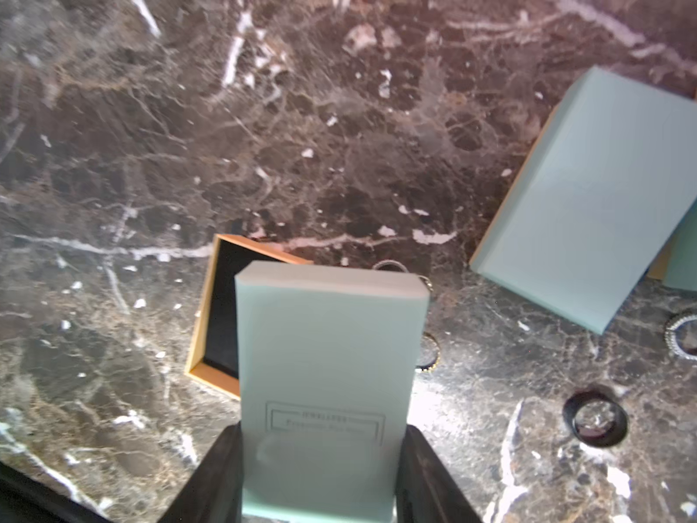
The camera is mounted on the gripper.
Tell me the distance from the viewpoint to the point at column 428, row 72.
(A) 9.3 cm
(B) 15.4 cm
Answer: (B) 15.4 cm
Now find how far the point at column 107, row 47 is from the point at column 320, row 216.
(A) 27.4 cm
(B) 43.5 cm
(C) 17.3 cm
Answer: (C) 17.3 cm
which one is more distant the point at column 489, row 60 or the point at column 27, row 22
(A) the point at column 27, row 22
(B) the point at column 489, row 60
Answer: (A) the point at column 27, row 22
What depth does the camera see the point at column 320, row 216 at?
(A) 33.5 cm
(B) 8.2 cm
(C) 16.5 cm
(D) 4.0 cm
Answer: (C) 16.5 cm
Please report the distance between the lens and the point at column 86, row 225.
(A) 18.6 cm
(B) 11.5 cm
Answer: (A) 18.6 cm
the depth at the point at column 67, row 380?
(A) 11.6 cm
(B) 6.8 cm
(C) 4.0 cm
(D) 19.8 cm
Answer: (D) 19.8 cm
